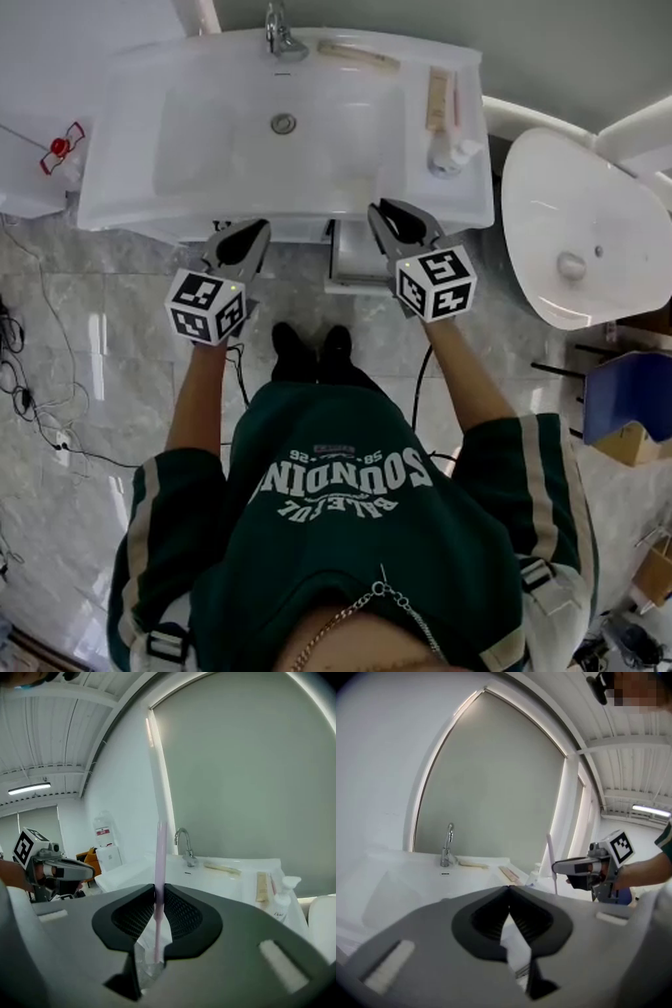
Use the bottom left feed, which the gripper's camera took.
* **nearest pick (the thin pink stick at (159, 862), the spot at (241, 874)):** The thin pink stick at (159, 862).
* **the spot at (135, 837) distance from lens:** 104 centimetres.
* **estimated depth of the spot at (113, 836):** 144 centimetres.
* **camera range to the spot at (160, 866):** 11 centimetres.
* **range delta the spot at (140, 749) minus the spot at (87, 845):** -269 centimetres.
